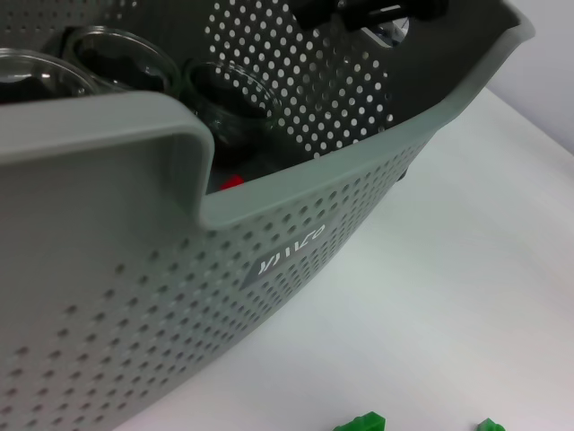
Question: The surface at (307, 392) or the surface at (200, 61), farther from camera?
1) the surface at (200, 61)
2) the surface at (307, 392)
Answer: 1

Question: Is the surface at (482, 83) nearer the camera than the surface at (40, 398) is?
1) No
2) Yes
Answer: 1

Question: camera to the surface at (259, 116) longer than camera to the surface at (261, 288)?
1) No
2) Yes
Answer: 2

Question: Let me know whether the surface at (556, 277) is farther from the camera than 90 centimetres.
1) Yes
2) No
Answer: 2

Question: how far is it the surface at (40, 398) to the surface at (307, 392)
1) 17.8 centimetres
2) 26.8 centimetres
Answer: 1

